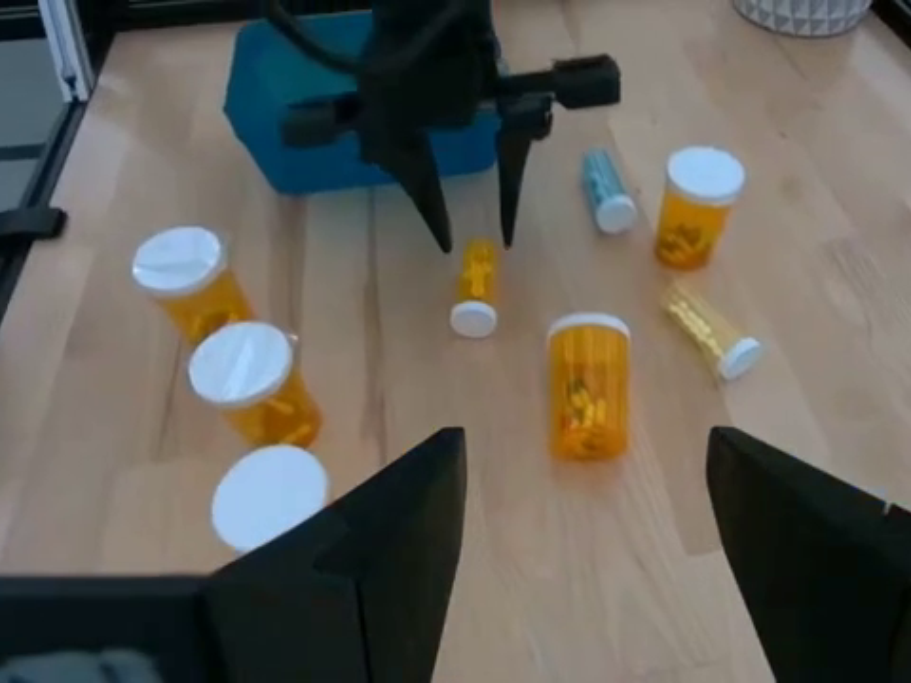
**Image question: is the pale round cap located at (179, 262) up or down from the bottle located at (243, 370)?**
Up

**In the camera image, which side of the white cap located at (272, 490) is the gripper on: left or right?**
Right

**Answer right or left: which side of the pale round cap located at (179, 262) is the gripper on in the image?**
Right

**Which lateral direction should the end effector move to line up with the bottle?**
Left

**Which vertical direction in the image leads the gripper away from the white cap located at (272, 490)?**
Up

